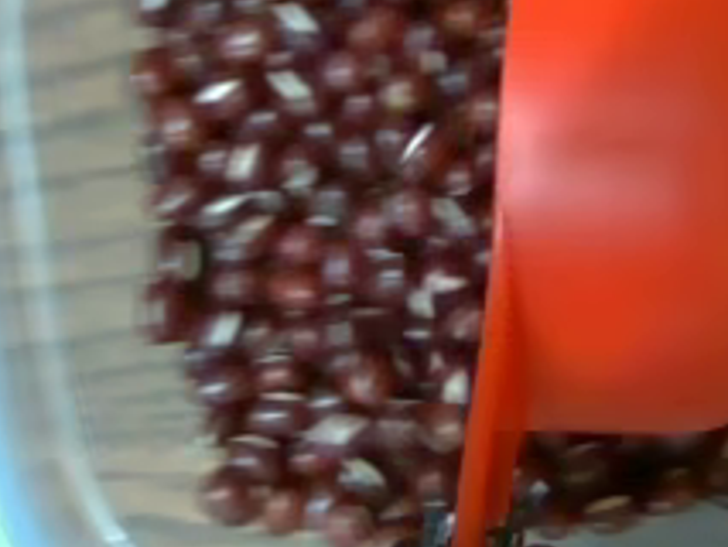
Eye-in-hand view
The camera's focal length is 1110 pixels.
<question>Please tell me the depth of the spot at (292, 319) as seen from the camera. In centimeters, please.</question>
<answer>14.6 centimeters, roughly.</answer>
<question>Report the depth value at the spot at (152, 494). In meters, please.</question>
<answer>Approximately 0.198 meters.</answer>
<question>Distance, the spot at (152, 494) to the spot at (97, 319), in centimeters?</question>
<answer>About 3.1 centimeters apart.</answer>
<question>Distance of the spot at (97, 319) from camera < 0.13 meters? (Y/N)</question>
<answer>N.</answer>
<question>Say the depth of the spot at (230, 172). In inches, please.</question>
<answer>Its depth is about 5.8 inches.</answer>
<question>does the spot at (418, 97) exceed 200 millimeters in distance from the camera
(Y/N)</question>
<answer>N.</answer>
